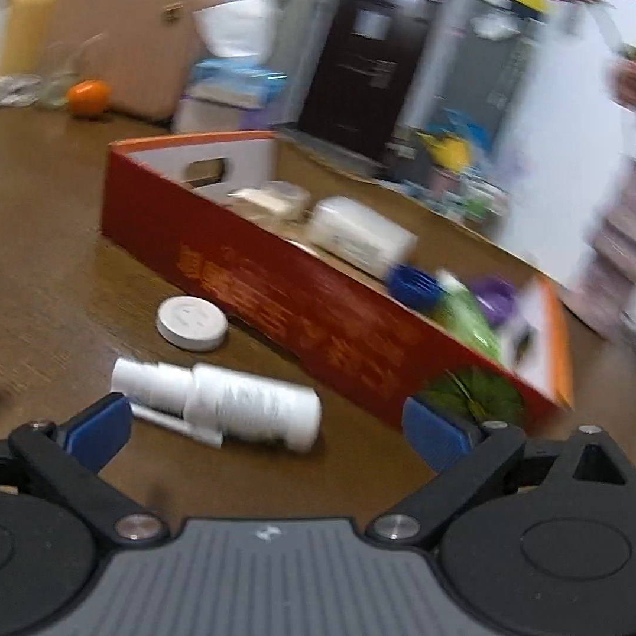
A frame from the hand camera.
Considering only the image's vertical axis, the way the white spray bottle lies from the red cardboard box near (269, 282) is down.
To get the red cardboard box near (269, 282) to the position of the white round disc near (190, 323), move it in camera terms 1.8 inches to the left, 0.9 inches down and 0.1 inches forward.
